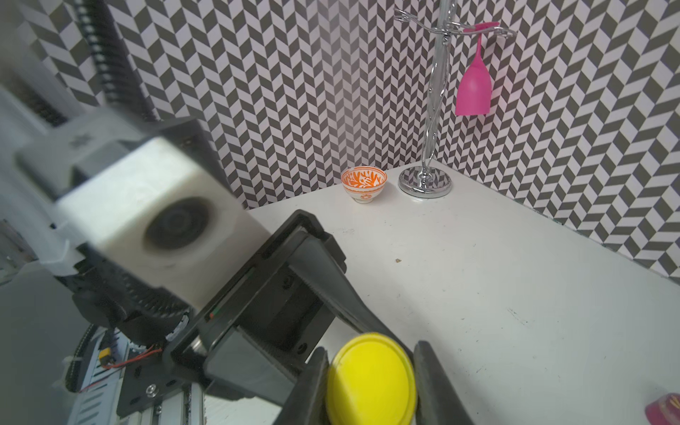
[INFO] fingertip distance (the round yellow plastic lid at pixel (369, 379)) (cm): 1.2
